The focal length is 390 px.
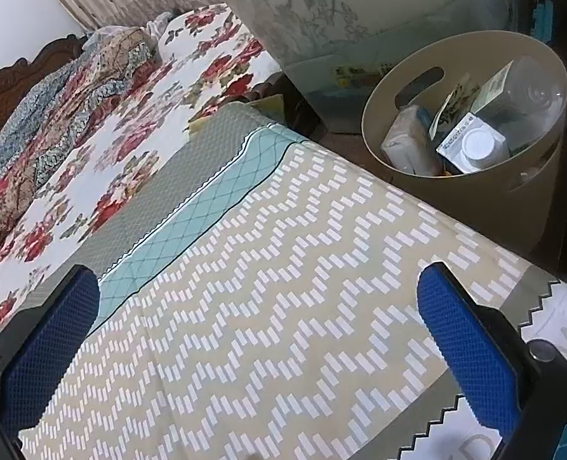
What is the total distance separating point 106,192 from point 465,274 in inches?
33.00

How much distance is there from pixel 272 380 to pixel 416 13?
16.99 inches

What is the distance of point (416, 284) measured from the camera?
0.24 metres

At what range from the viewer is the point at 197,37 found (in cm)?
132.1

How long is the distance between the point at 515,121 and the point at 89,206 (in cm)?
89.7

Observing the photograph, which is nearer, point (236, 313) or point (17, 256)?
point (236, 313)

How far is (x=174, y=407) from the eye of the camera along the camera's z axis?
0.894 ft

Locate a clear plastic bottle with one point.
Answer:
[534, 90]

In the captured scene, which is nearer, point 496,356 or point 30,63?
point 496,356

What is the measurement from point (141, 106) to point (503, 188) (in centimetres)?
119.8

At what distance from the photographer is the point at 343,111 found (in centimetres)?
66.8

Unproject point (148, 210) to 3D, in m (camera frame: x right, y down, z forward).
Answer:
(-0.190, -0.024, 0.529)

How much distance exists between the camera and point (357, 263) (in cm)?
27.7

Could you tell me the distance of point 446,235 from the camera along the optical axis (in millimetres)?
240

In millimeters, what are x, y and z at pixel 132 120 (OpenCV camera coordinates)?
(-481, -340, 1144)

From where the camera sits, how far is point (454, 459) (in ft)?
0.53

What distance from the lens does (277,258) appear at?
32.3cm

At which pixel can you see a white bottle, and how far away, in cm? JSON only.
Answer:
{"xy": [477, 141], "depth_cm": 26.8}
